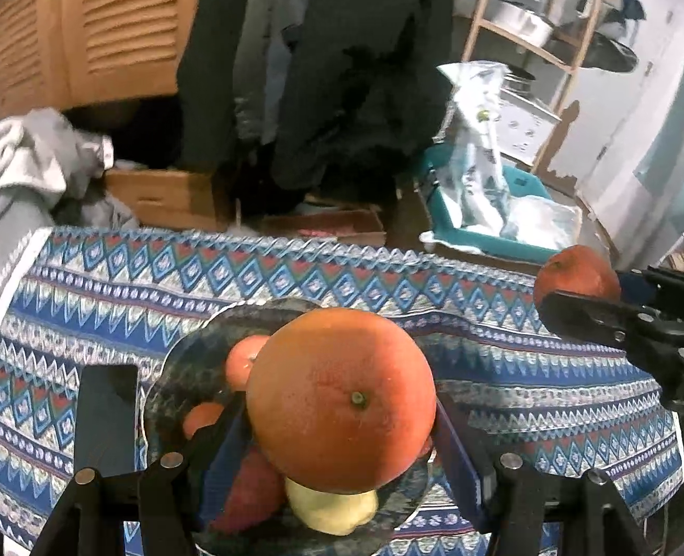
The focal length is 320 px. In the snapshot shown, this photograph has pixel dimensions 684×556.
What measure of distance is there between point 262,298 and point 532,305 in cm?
36.7

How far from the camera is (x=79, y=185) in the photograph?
50.7cm

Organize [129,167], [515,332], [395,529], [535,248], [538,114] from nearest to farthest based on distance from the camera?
[395,529], [515,332], [535,248], [538,114], [129,167]

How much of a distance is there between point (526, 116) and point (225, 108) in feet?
2.177

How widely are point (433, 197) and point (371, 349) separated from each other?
20.69 inches

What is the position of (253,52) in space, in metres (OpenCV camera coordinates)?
(-0.132, -0.353, 0.393)

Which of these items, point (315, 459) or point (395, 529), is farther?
point (395, 529)

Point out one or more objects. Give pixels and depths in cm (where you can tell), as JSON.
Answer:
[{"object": "red apple", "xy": [250, 494], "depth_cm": 18.1}, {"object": "yellow fruit", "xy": [334, 512], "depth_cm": 18.2}, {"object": "large orange grapefruit", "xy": [340, 402], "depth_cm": 8.2}, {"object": "dark glass plate", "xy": [169, 373]}, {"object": "blue patterned cloth", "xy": [342, 274], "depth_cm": 37.3}]

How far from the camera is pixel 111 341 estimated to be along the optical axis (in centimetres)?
27.4

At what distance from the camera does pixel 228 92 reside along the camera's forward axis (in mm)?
448

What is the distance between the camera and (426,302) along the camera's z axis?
0.353 m

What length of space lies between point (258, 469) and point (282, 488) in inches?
1.00

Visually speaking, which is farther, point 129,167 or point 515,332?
point 129,167

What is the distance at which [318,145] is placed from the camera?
495 mm

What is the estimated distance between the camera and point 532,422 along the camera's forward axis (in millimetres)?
304

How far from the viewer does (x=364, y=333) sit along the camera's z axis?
0.317 feet

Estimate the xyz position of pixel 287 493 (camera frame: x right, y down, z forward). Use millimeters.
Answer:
(-41, 158, 197)

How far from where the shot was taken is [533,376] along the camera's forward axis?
13.65 inches
